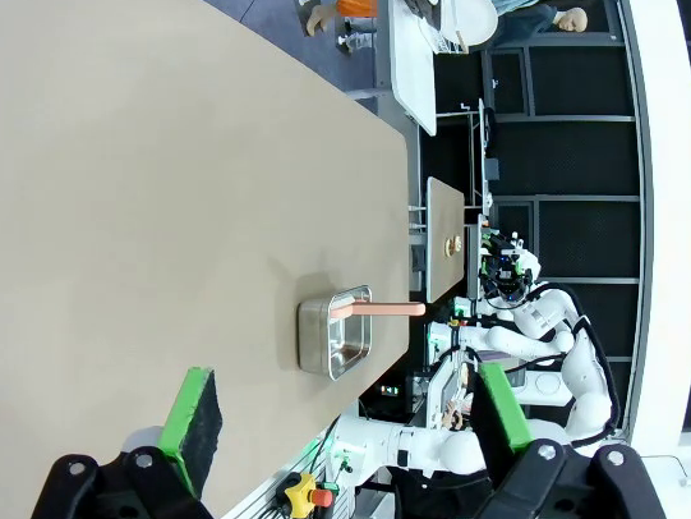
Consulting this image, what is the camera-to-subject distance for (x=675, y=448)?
352.7cm

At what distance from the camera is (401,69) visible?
1240 millimetres

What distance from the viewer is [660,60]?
11.393 ft

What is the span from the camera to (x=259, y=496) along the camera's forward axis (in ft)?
2.702

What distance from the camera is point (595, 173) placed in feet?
13.470

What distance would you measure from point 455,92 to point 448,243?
2805 millimetres

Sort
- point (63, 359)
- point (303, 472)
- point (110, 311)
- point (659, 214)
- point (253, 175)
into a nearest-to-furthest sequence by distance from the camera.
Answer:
1. point (63, 359)
2. point (110, 311)
3. point (253, 175)
4. point (303, 472)
5. point (659, 214)

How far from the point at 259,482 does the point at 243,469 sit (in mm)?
49

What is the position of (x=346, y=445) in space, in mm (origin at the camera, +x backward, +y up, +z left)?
(-1116, -473, -4)

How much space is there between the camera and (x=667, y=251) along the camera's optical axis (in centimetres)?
359.1

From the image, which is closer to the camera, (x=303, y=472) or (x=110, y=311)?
(x=110, y=311)

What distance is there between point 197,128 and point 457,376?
8.011ft

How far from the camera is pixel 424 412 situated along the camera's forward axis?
7.193 ft

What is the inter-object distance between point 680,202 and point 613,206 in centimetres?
70.4

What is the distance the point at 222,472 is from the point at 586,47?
505.3cm

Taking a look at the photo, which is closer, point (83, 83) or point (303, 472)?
point (83, 83)

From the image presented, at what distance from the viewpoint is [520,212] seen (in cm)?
445.1

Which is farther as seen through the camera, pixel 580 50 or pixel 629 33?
pixel 580 50

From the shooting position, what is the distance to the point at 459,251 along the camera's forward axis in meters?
2.801

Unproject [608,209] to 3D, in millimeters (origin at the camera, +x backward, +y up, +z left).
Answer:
(-4064, 485, -2603)

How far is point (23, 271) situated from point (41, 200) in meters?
0.054

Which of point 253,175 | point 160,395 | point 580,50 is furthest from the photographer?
point 580,50

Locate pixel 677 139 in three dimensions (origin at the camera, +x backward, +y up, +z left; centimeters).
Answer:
(-349.0, 110.7, -314.6)
